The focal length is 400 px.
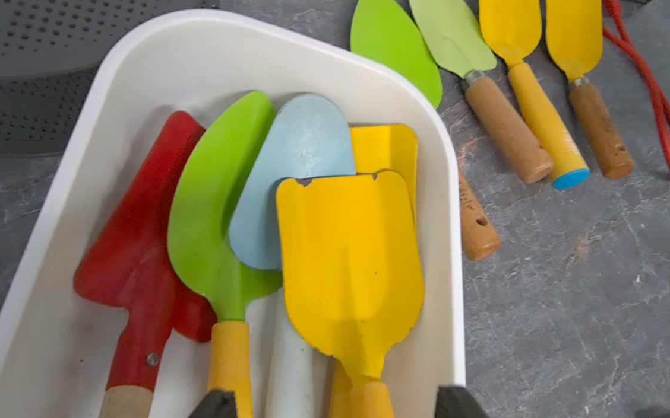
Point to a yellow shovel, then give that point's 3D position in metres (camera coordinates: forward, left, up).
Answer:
(350,268), at (0.193, -0.007, -0.026)

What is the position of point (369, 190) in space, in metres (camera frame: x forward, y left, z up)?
(0.205, -0.018, 0.009)

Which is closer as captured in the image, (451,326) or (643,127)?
(451,326)

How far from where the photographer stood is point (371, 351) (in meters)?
0.18

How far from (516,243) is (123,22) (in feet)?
0.87

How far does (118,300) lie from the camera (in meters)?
0.16

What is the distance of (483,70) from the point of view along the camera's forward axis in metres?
0.33

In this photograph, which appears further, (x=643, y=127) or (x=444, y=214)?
(x=643, y=127)

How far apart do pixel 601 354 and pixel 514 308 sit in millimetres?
73

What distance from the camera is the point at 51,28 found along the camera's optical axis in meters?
0.15

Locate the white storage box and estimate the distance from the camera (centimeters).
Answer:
(199, 34), 17.2 centimeters

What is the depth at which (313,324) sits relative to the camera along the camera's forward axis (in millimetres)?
186

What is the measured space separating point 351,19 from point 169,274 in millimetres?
218

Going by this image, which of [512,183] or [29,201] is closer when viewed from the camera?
[29,201]

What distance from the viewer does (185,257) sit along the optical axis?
182 millimetres

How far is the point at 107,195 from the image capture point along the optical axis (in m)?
0.16

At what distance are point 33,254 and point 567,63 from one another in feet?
1.36

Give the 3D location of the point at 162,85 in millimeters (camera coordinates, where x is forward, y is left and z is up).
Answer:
(176, 78, 53)

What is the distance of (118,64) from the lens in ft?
0.50
